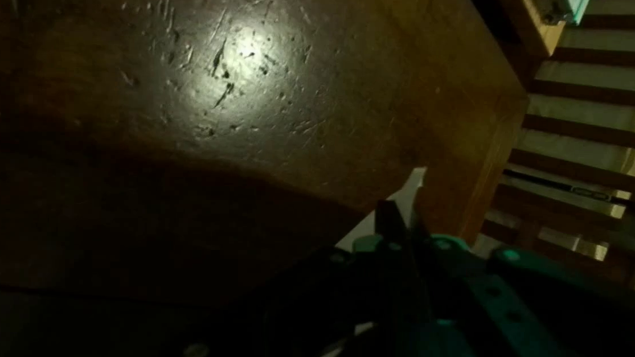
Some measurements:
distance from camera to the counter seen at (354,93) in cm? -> roughly 31.6cm
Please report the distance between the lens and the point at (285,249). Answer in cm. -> roughly 30.8cm
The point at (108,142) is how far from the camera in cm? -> roughly 20.3cm
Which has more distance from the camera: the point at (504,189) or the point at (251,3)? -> the point at (504,189)
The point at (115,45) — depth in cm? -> roughly 19.4cm
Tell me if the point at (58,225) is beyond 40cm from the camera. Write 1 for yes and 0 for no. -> 0
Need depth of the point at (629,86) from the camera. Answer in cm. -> roughly 97.0cm
